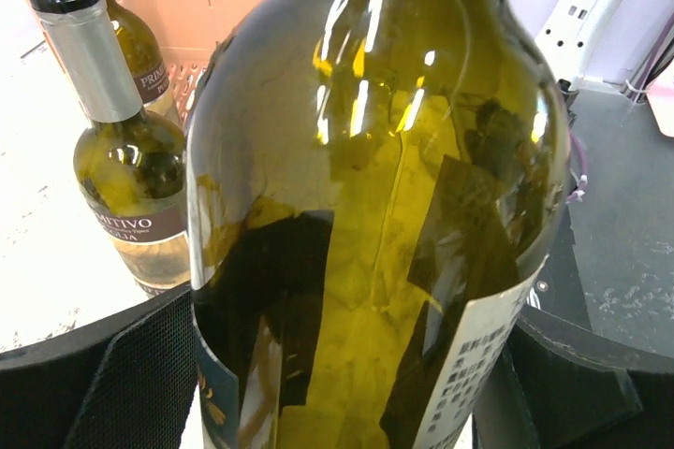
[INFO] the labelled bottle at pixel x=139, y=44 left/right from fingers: 0.170m to the left.
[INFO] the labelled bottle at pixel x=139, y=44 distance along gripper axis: 0.253m.
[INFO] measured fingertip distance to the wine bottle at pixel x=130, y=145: 0.159m.
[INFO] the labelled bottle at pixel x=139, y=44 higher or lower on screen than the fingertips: Higher.
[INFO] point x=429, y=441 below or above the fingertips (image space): Below.
